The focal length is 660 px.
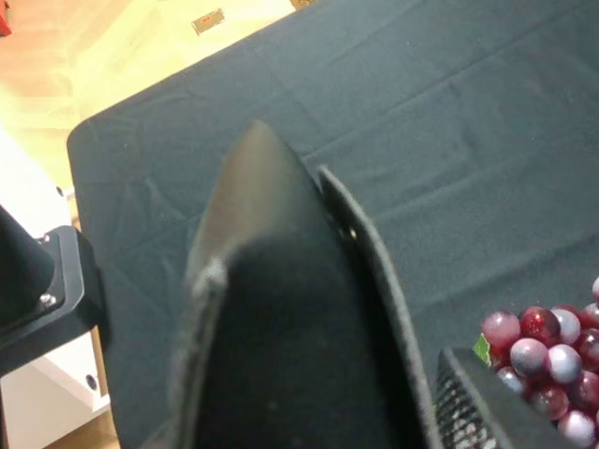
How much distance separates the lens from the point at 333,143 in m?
0.581

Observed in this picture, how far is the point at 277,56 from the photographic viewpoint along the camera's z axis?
696 millimetres

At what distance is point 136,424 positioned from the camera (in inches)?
18.35

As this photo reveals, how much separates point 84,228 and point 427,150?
316 mm

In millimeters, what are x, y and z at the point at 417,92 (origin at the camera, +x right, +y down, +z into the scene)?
(105, -118, 589)

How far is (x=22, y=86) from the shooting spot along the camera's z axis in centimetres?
237.9

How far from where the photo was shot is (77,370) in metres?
1.280

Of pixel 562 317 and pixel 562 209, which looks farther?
pixel 562 209

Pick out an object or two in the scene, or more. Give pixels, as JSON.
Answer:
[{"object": "case", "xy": [286, 332]}]

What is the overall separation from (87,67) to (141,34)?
219 mm

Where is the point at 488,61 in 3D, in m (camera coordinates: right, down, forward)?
(0.167, -0.144, 0.585)

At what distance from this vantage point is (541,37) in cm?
58.3

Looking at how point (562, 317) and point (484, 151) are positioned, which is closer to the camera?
point (562, 317)

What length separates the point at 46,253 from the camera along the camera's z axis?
0.521 meters

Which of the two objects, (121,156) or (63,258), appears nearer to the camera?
(63,258)

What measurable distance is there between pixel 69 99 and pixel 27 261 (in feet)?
6.189

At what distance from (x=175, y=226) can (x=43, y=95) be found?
6.349ft

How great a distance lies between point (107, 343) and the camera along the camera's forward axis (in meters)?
0.520
